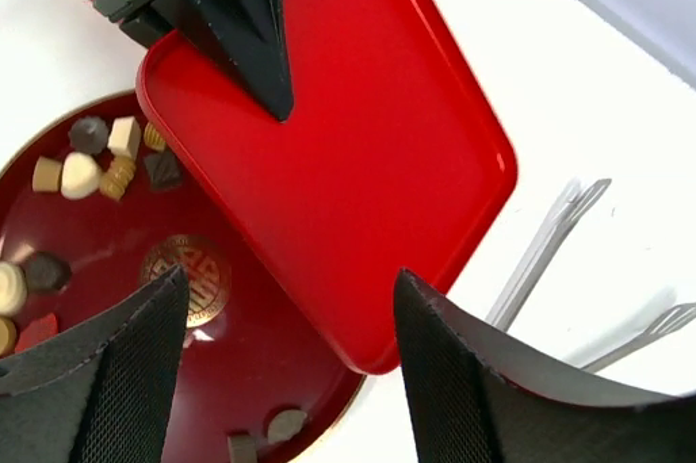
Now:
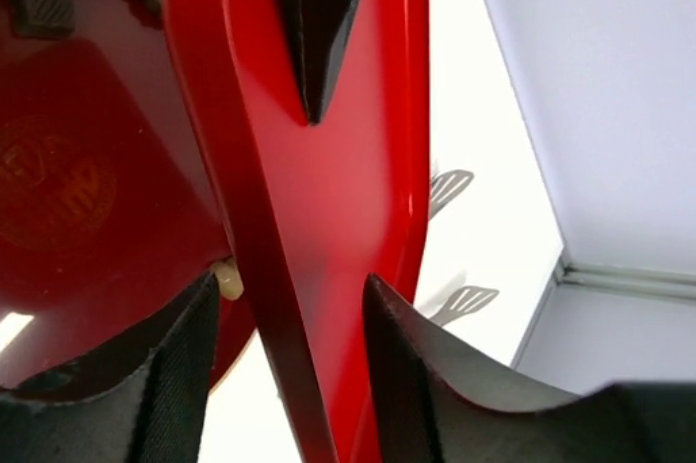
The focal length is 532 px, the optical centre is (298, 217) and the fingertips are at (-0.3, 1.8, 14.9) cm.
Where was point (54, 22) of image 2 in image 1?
[165, 176]
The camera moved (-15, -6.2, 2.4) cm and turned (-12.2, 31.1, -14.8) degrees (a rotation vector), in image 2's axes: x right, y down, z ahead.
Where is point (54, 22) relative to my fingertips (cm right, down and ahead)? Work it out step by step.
Match in image 1: (165, 176)
Lens distortion: small
With the camera's turn undone = (165, 176) rotated by (12.2, -31.1, 14.8) degrees = (-212, -79)
Parallax in x = -212 - 54 = -266 px
Pixels from centre = -212 - 298 = -510 px
Depth = (focal length × move right - pixels from centre × move ahead) / parallax = (532 × (-15) - (-510) × 2.4) / (-266) = (-7980 - (-1224)) / (-266) = -6756 / (-266) = 25.4 cm
Right of the camera ≈ -11.8 cm
Down from the camera ≈ -9.4 cm
From the fingertips = (right, down, depth) - fingertips = (-11.8, -9.4, 25.4) - (-0.3, 1.8, 14.9) = (-11.5, -11.2, 10.5) cm
Would the fingertips close on that exact spot? no
